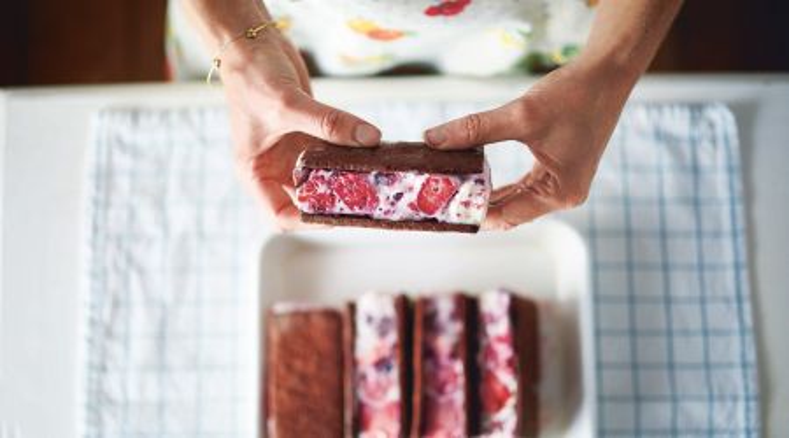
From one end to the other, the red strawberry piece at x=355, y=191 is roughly 1.1 inches.
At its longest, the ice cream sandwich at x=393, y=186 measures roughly 4.2 inches.
